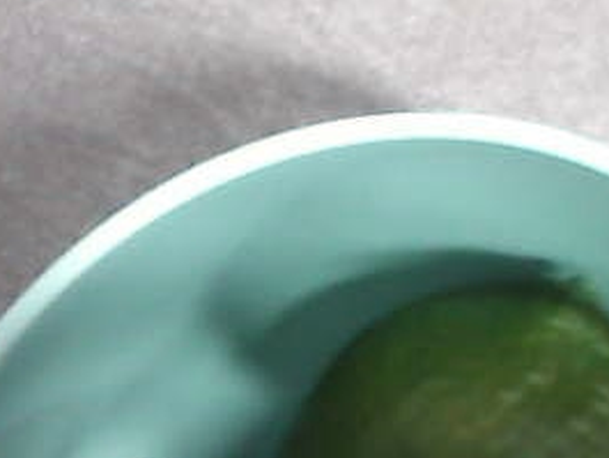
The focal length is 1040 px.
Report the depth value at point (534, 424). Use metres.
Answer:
0.127
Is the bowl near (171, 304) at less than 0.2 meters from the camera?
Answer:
yep
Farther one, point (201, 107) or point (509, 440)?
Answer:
point (201, 107)
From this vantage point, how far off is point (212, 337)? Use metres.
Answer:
0.160
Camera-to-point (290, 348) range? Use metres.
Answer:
0.167
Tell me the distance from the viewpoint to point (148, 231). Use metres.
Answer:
0.130
